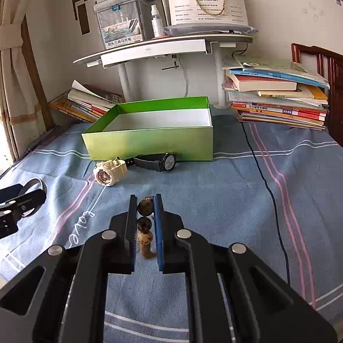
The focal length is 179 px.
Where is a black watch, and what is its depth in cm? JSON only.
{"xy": [161, 161], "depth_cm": 31.7}
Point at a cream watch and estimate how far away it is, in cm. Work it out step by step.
Position in the image: (109, 173)
Opposite edges: (94, 176), (127, 169)
Apparent size = √((127 − 94)² + (176 − 169)²) = 34 px
True size ≈ 6.2 cm
Depth = focal length × true size ÷ apparent size = 179 × 6.2 ÷ 34 = 32.6 cm
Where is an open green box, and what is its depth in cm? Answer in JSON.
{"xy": [149, 142], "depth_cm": 33.9}
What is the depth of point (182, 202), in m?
0.259
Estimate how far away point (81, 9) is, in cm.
52.7
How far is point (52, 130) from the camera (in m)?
0.620
